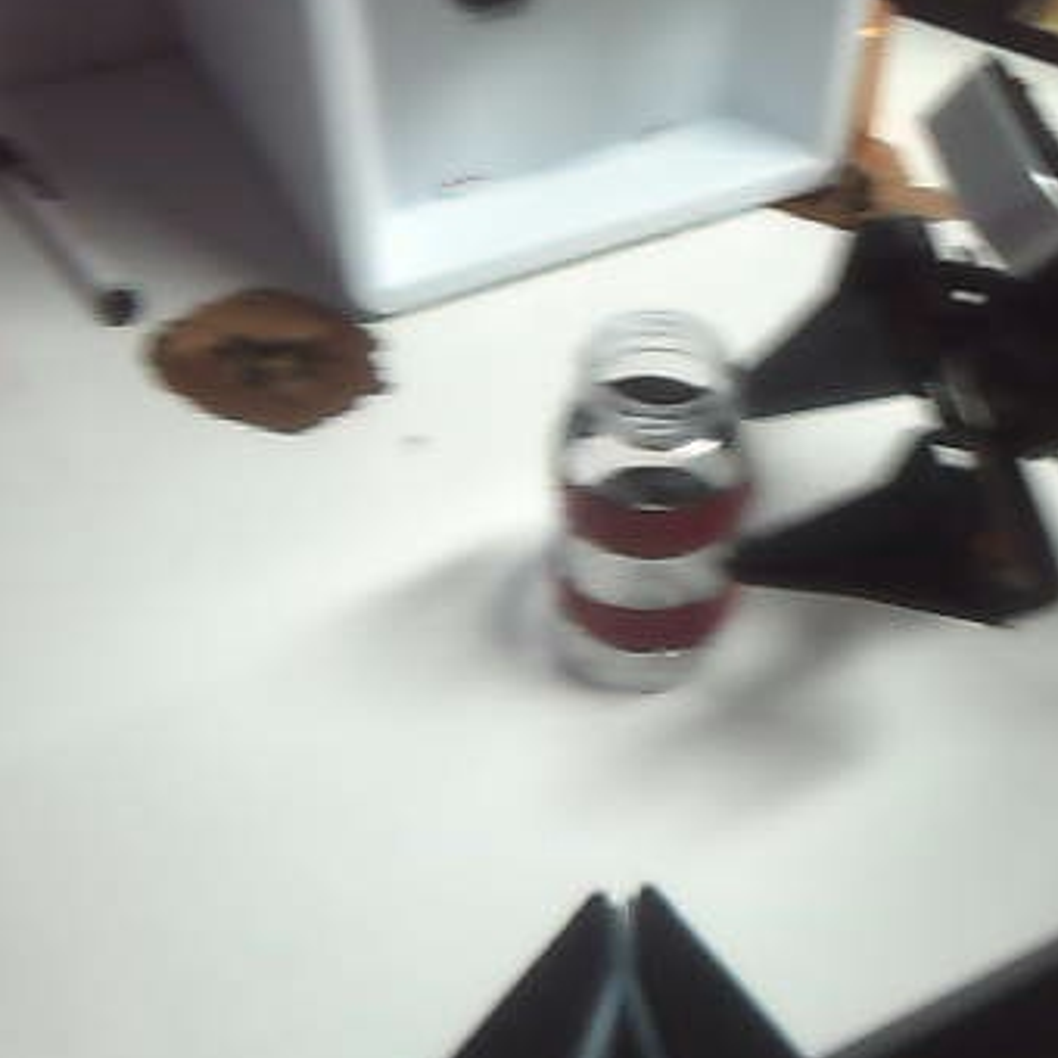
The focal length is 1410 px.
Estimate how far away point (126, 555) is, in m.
0.533
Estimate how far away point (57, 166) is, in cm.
69.0
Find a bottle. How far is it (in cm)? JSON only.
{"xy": [648, 449], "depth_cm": 41.0}
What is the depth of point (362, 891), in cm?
44.7
